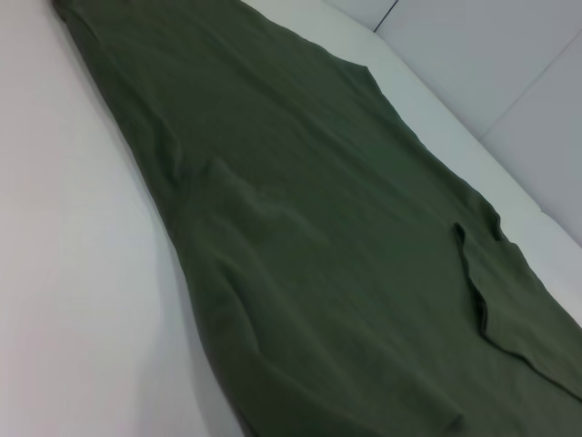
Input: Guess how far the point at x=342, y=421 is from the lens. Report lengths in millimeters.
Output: Approximately 236 millimetres.
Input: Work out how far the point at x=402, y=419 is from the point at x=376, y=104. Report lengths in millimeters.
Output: Looks like 558 millimetres.
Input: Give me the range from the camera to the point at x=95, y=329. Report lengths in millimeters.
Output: Looks like 218 millimetres.
